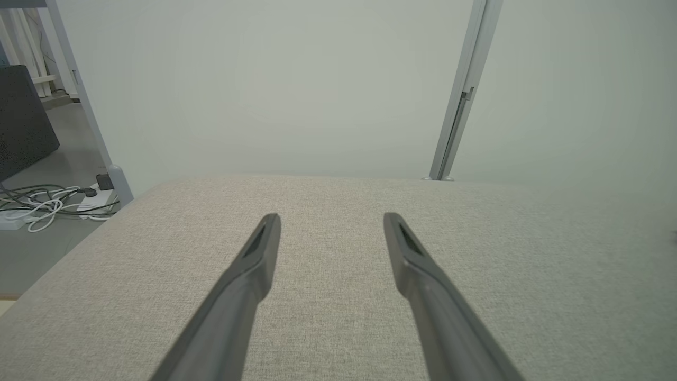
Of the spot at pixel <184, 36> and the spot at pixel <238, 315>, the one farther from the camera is the spot at pixel <184, 36>.
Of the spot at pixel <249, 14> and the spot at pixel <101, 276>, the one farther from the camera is the spot at pixel <249, 14>.
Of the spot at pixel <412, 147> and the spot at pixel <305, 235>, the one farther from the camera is the spot at pixel <412, 147>.
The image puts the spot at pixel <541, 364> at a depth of 20.4 centimetres.
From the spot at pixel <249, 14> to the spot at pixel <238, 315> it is 71.3 centimetres.
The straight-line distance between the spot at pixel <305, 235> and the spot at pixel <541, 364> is 25.7 centimetres.
